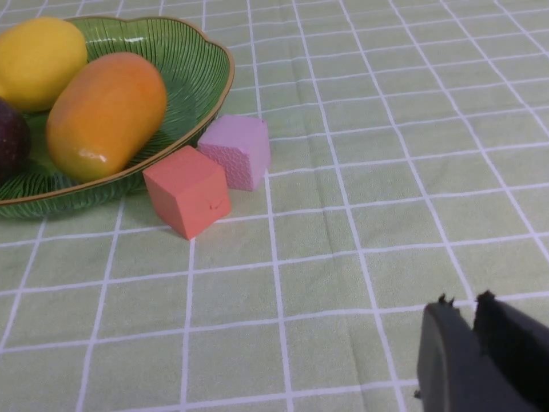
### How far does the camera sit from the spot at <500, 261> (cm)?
Around 27.7 cm

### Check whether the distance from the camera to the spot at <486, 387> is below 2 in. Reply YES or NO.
NO

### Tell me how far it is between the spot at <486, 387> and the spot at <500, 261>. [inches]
Around 8.4 in

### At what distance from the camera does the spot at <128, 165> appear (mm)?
Around 356 mm

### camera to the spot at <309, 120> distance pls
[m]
Around 0.389 m

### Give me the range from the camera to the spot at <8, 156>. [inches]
Around 13.2 in

